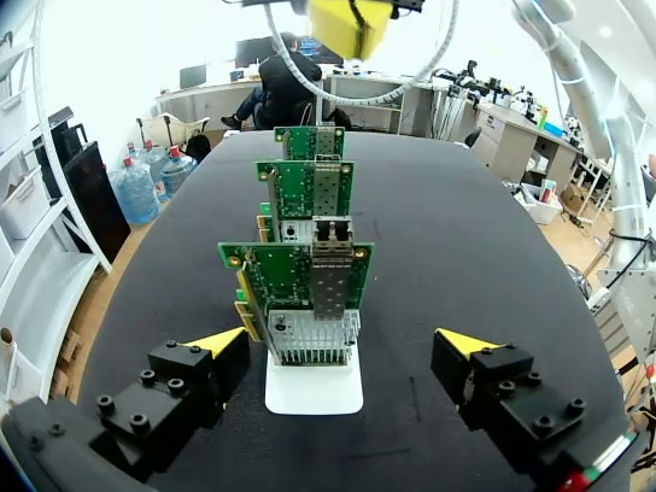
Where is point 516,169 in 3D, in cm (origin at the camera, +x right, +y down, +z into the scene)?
(156.5, -63.2, 161.5)

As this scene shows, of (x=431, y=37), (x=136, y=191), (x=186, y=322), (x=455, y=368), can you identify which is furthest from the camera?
(x=431, y=37)

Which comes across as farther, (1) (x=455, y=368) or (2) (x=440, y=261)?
(2) (x=440, y=261)

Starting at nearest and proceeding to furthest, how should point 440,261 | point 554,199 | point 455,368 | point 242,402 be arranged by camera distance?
point 455,368, point 242,402, point 440,261, point 554,199

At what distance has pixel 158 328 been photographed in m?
0.215

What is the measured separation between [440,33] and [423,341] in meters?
3.155

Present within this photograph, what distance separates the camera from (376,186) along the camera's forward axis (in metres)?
0.429

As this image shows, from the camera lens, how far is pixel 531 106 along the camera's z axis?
1.869 m

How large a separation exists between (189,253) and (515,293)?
1.404 feet

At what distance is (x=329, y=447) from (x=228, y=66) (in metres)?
3.308

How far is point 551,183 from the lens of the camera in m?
1.514

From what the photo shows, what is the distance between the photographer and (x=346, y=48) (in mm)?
93

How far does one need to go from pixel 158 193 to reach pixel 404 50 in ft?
9.141

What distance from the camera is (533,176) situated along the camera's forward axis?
1.703m

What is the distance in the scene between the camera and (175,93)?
1.848 m

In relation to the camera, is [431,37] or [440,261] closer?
[440,261]

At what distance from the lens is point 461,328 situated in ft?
0.756

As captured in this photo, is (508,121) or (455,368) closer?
(455,368)

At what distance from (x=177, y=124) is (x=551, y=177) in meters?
3.328

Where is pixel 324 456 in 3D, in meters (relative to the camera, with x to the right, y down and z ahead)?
(-0.005, 0.163, 0.146)

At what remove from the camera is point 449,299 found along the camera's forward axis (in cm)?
25.9

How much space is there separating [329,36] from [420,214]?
1.051 feet

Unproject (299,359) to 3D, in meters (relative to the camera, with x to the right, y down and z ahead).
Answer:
(-0.023, 0.088, 0.182)
